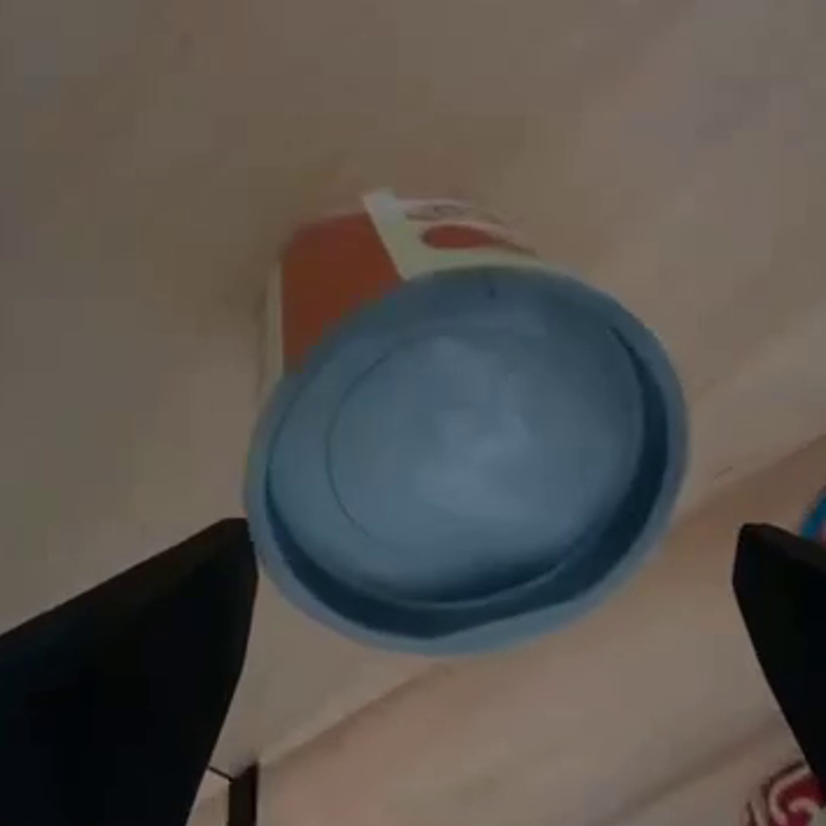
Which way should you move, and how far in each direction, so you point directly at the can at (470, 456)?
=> Left: 0.2 inches and up: 0.5 inches
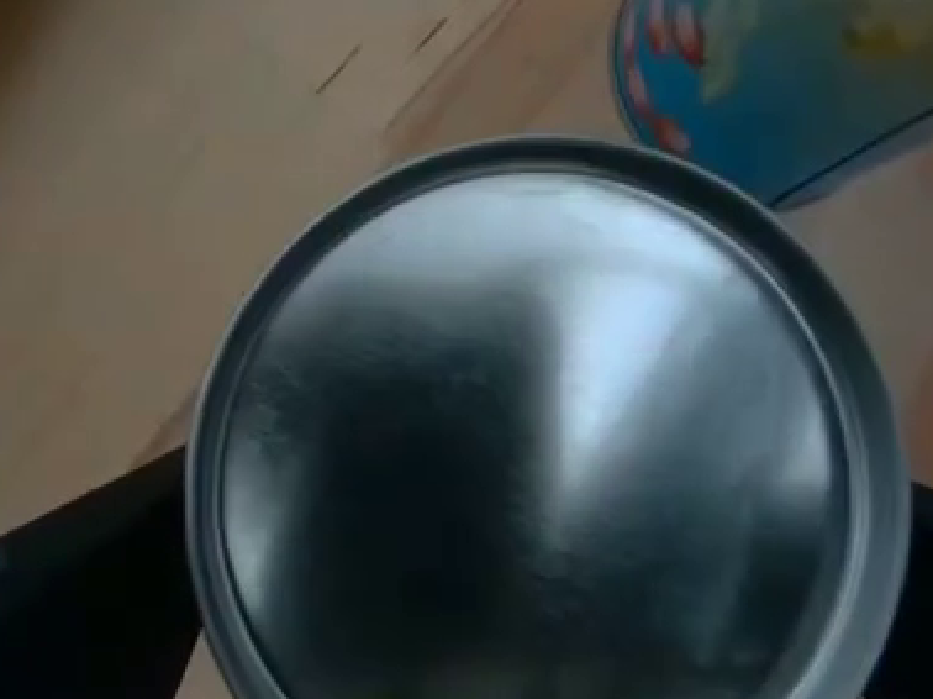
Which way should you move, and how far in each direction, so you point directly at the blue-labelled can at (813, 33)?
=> Right: 1.7 inches and up: 2.3 inches
